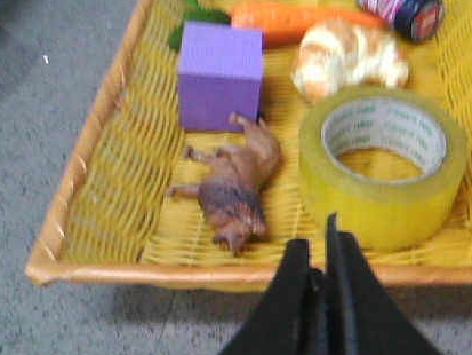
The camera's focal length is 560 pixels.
> For the tape to stay on its side of the gripper but get farther away, must it move left or right in the camera's view?
(A) left
(B) right
(B)
> Would rotating the camera to the left push the tape further from the centre of view?
(A) yes
(B) no
(A)
> To get the yellow basket at [113, 229] out of the picture by the shortest sideways route, do I slide it right or left?
(A) right
(B) left
(B)
